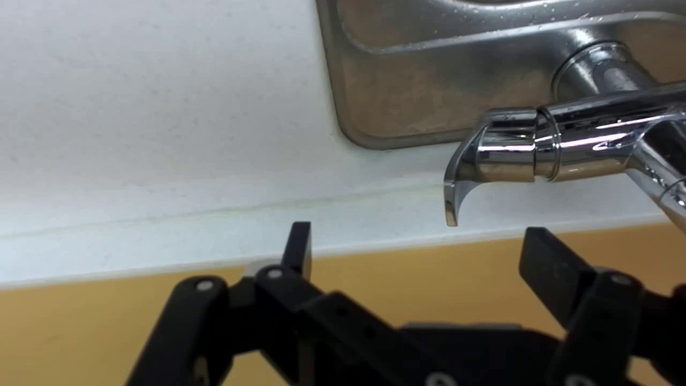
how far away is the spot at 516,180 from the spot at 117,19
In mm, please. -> 264 millimetres
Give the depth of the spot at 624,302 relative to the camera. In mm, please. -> 100 millimetres
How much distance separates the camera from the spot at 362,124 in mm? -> 309 millimetres
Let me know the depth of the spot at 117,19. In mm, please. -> 230 millimetres
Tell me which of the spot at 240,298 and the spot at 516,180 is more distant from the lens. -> the spot at 516,180
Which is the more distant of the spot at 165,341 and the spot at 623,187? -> the spot at 623,187
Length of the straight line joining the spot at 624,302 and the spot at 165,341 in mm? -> 111 millimetres
